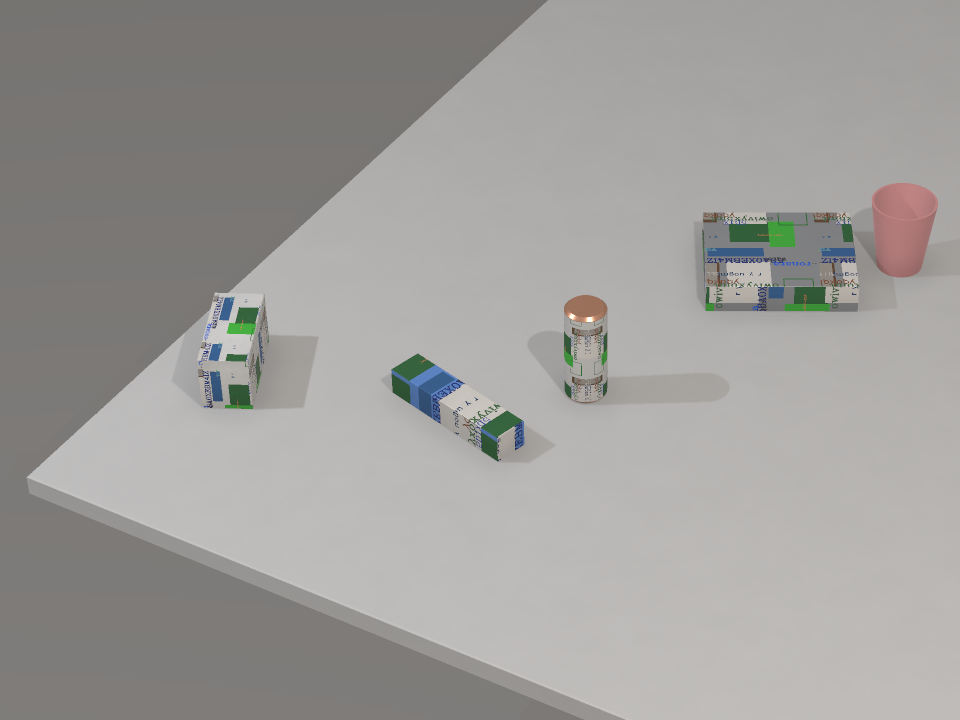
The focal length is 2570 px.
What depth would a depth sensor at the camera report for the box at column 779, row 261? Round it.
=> 3.3 m.
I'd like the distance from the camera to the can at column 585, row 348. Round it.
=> 3.1 m.
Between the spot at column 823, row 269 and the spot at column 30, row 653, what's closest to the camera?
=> The spot at column 823, row 269.
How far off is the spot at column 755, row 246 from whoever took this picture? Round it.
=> 3.4 m.
